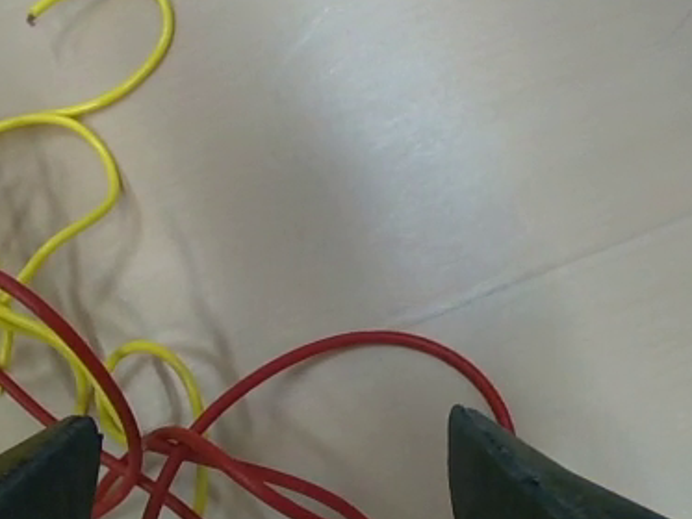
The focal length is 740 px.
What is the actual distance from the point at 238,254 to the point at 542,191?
7.8 centimetres

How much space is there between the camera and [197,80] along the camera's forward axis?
200 mm

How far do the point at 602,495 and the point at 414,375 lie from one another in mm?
85

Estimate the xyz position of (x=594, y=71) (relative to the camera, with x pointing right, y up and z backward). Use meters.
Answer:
(0.060, 0.045, -0.186)

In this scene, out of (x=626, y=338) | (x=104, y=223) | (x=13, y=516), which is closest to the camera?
(x=13, y=516)

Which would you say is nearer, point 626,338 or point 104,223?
point 626,338

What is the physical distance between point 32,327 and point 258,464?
6.8cm

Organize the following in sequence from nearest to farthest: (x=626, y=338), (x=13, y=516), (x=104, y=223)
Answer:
(x=13, y=516)
(x=626, y=338)
(x=104, y=223)

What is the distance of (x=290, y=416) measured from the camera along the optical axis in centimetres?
18.4

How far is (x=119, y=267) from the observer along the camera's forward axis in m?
0.196

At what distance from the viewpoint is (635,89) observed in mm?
184

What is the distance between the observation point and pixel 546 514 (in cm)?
9.0

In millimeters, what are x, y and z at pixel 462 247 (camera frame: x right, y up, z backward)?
(28, 3, -184)

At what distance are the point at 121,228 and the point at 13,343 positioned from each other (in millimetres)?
45

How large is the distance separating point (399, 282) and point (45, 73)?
0.382 ft

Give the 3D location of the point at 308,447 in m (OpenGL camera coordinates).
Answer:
(-0.009, -0.048, -0.182)

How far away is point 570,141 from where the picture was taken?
0.184 m

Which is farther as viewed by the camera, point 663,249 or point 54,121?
point 54,121

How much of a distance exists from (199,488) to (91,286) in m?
0.062

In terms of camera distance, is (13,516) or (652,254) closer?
(13,516)

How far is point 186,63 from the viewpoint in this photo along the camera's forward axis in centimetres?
20.1

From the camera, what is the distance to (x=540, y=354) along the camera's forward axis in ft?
0.583

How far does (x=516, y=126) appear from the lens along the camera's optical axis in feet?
0.612
